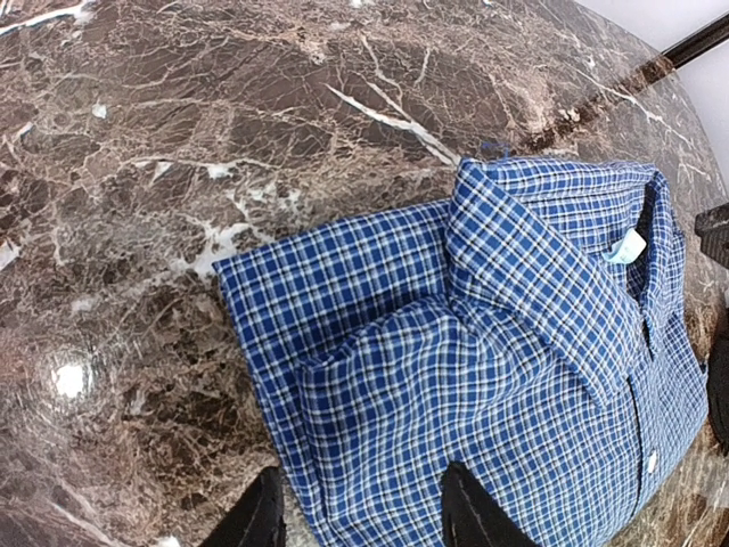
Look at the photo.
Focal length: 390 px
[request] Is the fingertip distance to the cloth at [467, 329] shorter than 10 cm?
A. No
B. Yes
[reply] B. Yes
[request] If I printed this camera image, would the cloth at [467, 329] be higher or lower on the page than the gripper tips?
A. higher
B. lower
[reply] A. higher
